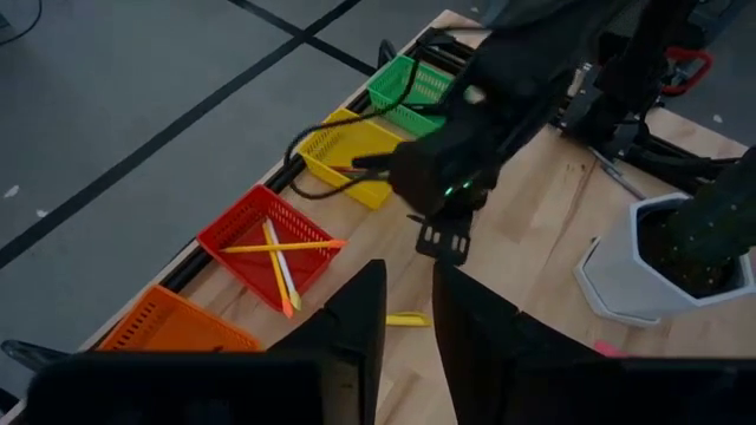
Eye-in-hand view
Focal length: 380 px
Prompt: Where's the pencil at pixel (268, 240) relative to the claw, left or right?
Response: left

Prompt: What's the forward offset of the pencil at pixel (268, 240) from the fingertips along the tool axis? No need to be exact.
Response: 38 centimetres

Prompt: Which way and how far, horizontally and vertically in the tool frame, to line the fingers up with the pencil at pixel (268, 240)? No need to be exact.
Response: 16 centimetres left, then 15 centimetres down

